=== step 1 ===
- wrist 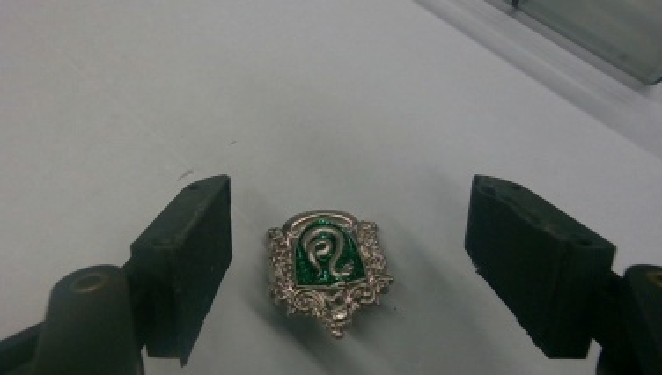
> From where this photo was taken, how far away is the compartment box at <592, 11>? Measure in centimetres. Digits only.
16.5
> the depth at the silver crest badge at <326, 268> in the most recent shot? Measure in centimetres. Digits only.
10.8
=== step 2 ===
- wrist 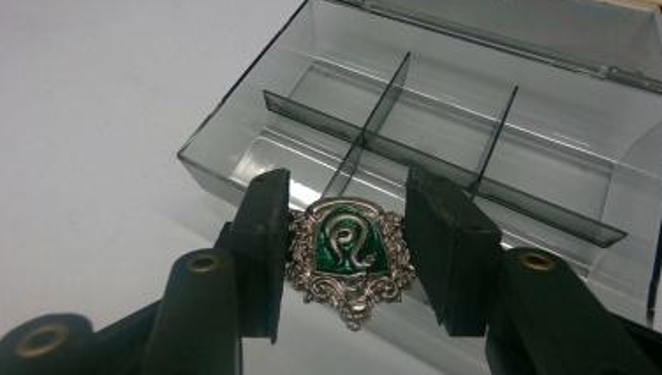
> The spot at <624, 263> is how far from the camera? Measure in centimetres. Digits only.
15.3
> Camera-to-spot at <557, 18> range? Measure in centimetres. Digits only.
25.2
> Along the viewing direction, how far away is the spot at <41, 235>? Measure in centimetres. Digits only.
19.8
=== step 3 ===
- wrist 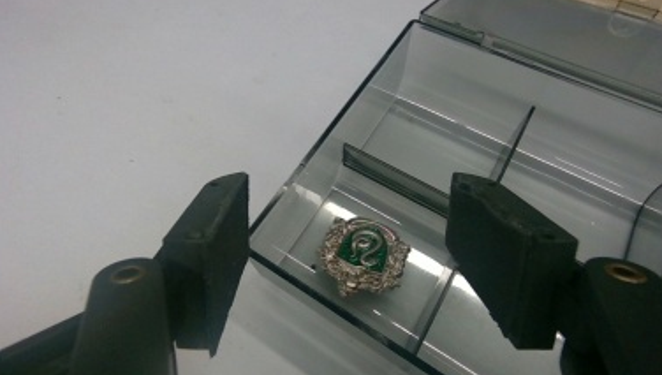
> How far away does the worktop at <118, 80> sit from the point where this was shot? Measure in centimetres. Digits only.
21.2
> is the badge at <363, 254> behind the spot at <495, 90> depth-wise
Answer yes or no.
No.
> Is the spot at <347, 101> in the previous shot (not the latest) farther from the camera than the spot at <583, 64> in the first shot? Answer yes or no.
Yes.
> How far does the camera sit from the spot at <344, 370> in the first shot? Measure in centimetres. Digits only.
10.6
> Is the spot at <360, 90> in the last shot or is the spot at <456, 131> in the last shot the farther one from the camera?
spot at <456, 131> in the last shot
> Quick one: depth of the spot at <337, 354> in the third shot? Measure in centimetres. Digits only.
14.4
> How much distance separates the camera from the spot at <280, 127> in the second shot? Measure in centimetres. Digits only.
22.0
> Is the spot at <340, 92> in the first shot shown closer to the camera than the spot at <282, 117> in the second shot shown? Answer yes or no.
Yes.
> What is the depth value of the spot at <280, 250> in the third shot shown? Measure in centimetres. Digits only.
15.1
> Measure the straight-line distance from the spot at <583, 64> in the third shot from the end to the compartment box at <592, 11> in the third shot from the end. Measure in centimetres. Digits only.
2.6
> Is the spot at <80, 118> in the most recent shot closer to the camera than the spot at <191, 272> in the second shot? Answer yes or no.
No.
